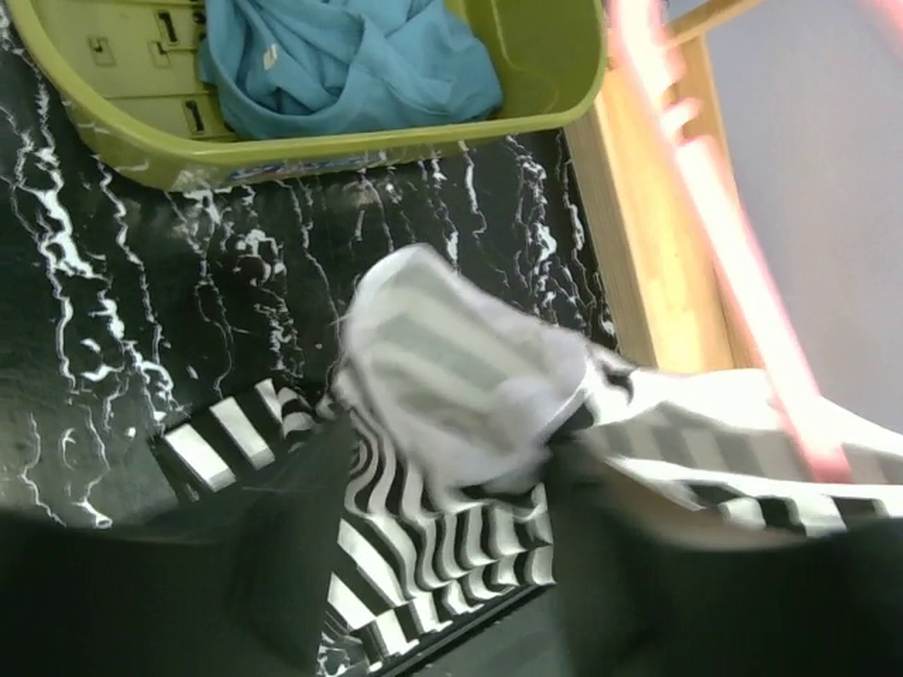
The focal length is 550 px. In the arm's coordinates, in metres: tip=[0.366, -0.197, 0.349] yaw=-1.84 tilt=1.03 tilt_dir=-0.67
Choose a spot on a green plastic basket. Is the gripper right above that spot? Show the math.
Green plastic basket: pixel (117, 57)
Where the gripper would land: (216, 380)
Offset right in the picture ≈ -0.077 m
Offset up in the picture ≈ 0.226 m
Picture right, in the arm's axes = (cos(yaw), sin(yaw)) = (cos(-1.84), sin(-1.84)) = (-0.266, -0.964)
Picture up, in the arm's axes = (-sin(yaw), cos(yaw)) = (0.964, -0.266)
Move = offset right × picture right + offset up × picture up = -0.077 × (-0.266, -0.964) + 0.226 × (0.964, -0.266) = (0.238, 0.014) m
Target = tip + move = (0.366, -0.197) + (0.238, 0.014) = (0.604, -0.183) m
Distance to move = √(0.238² + 0.014²) = 0.238 m
Lined up (within 0.02 m)? 0.238 ≥ 0.02, so no
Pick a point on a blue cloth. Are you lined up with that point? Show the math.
Blue cloth: pixel (297, 66)
Where the gripper would land: (216, 380)
Offset right in the picture ≈ 0.032 m
Offset up in the picture ≈ 0.229 m
Picture right, in the arm's axes = (cos(yaw), sin(yaw)) = (cos(-1.84), sin(-1.84)) = (-0.266, -0.964)
Picture up, in the arm's axes = (-sin(yaw), cos(yaw)) = (0.964, -0.266)
Move = offset right × picture right + offset up × picture up = 0.032 × (-0.266, -0.964) + 0.229 × (0.964, -0.266) = (0.212, -0.092) m
Target = tip + move = (0.366, -0.197) + (0.212, -0.092) = (0.578, -0.289) m
Distance to move = √(0.212² + (-0.092)²) = 0.231 m
Lined up (within 0.02 m)? 0.231 ≥ 0.02, so no
